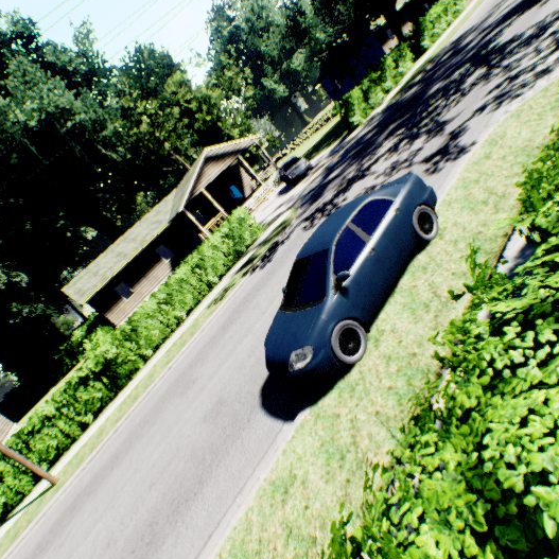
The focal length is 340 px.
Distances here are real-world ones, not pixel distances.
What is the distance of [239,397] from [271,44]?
86.6m

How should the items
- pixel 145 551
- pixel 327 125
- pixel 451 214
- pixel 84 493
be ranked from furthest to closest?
pixel 327 125 > pixel 84 493 > pixel 451 214 > pixel 145 551

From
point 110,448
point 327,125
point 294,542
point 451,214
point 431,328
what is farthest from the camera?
point 327,125

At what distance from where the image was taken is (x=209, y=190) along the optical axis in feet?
113

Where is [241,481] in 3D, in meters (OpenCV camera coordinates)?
(-0.64, 3.36, 5.61)

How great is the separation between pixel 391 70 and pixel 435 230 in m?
25.8

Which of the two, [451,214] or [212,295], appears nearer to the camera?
[451,214]

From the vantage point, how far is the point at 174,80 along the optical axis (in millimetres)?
49962

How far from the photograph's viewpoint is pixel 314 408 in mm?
5525

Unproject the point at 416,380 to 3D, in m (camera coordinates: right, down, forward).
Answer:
(1.82, 1.35, 4.58)

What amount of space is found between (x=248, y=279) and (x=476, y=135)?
948cm

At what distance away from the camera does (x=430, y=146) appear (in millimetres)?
11298

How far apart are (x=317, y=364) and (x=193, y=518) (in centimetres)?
346

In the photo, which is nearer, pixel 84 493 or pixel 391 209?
pixel 391 209

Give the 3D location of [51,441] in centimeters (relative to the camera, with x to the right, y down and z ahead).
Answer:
(-967, 687, 1401)

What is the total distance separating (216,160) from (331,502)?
29.6 meters

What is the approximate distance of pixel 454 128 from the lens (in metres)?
11.0

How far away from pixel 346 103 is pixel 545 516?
87.0 feet

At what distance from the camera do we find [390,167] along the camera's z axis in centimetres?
1261

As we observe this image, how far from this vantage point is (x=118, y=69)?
44946mm

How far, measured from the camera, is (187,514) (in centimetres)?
589

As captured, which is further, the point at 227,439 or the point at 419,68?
the point at 419,68

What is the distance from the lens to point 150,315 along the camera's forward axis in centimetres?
1647
